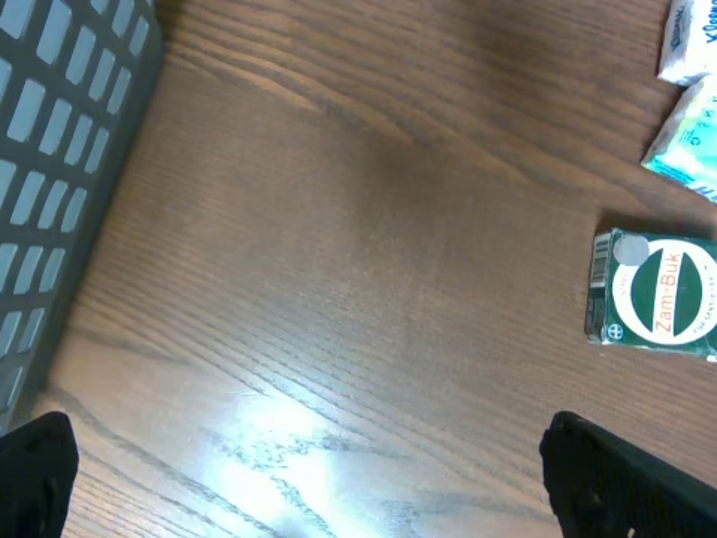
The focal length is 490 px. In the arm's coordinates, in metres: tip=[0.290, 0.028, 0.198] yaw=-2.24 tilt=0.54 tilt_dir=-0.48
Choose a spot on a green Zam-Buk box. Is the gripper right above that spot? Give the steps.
Green Zam-Buk box: at (660, 275)
Going straight down, the gripper lands at: (337, 351)
Error right in the picture ≈ 0.173 m
Error up in the picture ≈ 0.045 m
Picture right, in the arm's axes = (cos(yaw), sin(yaw)) = (cos(-2.24), sin(-2.24)) = (-0.620, -0.784)
Picture up, in the arm's axes = (-sin(yaw), cos(yaw)) = (0.784, -0.620)
Move = error right · picture right + error up · picture up = 0.173 · (-0.620, -0.784) + 0.045 · (0.784, -0.620) = (-0.072, -0.164) m
New position = tip + move = (0.290, 0.028) + (-0.072, -0.164) = (0.218, -0.136) m
Length of the move = √((-0.072)² + (-0.164)²) = 0.179 m
Lined up (within 0.02 m)? 0.179 ≥ 0.02, so no
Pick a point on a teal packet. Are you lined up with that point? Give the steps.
Teal packet: at (713, 148)
Going straight down, the gripper lands at: (337, 351)
Error right in the picture ≈ 0.198 m
Error up in the picture ≈ 0.112 m
Picture right, in the arm's axes = (cos(yaw), sin(yaw)) = (cos(-2.24), sin(-2.24)) = (-0.620, -0.784)
Picture up, in the arm's axes = (-sin(yaw), cos(yaw)) = (0.784, -0.620)
Move = error right · picture right + error up · picture up = 0.198 · (-0.620, -0.784) + 0.112 · (0.784, -0.620) = (-0.035, -0.225) m
New position = tip + move = (0.290, 0.028) + (-0.035, -0.225) = (0.255, -0.197) m
Length of the move = √((-0.035)² + (-0.225)²) = 0.228 m
Lined up (within 0.02 m)? 0.228 ≥ 0.02, so no
